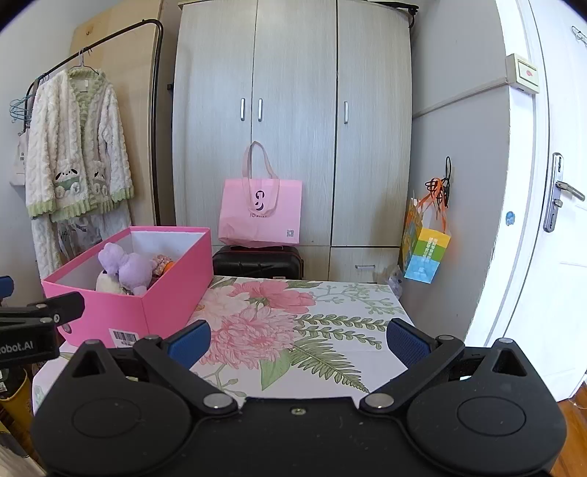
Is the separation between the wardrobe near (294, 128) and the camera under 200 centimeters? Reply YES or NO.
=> YES
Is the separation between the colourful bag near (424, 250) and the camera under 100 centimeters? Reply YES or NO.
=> YES
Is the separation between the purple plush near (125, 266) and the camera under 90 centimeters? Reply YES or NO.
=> YES
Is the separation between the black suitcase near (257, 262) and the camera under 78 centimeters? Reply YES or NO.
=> NO
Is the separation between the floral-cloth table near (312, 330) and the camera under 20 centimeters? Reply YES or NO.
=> NO
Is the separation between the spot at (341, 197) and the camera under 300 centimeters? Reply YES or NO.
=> YES
